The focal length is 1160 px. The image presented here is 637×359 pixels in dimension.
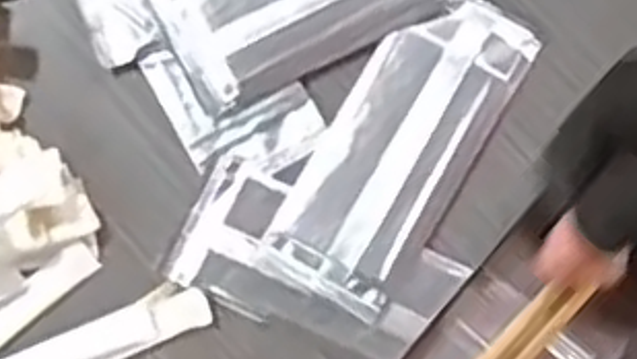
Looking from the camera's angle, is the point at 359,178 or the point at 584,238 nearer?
the point at 584,238

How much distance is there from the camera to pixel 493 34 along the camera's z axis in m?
0.423

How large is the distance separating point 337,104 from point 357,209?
41 mm

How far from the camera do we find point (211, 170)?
414 millimetres

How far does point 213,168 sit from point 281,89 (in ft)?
0.123

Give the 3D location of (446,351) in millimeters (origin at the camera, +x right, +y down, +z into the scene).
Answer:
(42, 57, 382)

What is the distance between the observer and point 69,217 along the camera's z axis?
40.5 centimetres

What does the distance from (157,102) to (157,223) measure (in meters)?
0.045

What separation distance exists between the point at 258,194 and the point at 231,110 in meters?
0.032

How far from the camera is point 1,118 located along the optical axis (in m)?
0.419

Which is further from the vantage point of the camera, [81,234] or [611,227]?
[81,234]

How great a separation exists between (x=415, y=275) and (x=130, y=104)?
0.119m

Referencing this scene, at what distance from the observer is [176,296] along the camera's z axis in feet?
1.322

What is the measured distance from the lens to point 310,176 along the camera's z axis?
1.351 ft

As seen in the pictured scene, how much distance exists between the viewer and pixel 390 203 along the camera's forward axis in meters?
0.403

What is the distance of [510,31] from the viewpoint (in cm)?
42.4

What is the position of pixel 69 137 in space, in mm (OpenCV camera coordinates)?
(-89, -15, 420)

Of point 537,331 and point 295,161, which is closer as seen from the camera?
point 537,331

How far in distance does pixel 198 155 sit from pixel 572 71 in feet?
0.456

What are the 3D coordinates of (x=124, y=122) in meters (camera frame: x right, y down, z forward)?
(-0.070, -0.020, 0.420)

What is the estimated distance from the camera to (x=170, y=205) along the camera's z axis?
16.23 inches
